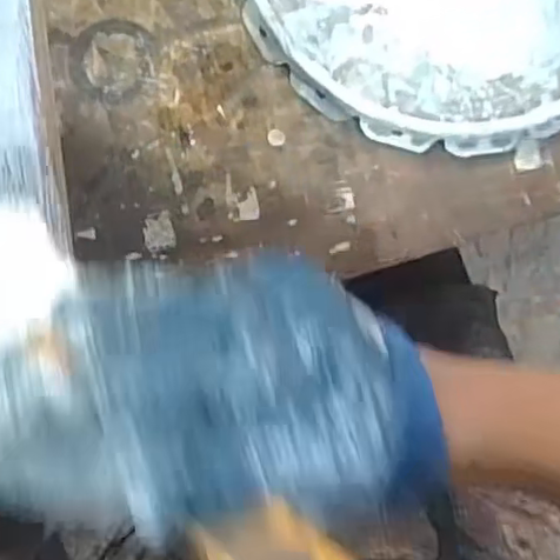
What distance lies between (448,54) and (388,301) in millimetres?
200

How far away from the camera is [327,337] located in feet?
0.634

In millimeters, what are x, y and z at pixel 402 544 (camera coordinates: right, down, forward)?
(75, 164, 468)

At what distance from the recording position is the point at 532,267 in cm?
113.6

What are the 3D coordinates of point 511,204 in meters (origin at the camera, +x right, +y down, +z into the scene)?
(0.155, -0.053, 0.494)

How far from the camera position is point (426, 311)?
1.928 ft

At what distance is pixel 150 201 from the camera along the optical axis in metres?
0.464

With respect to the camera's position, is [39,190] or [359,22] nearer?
[39,190]

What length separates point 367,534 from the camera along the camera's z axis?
1.526ft

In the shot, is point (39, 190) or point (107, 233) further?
point (107, 233)

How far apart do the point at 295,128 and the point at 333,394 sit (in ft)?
1.060

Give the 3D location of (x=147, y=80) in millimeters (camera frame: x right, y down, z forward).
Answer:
(-91, -137, 470)

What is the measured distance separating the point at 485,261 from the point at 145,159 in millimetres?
771

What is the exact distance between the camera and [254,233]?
0.473 m

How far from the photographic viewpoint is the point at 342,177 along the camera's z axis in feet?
1.580

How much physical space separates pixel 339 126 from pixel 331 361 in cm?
32.5

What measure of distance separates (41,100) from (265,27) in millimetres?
231

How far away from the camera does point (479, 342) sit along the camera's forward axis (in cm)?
58.6

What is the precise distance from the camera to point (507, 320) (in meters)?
1.130

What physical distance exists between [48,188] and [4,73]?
51mm
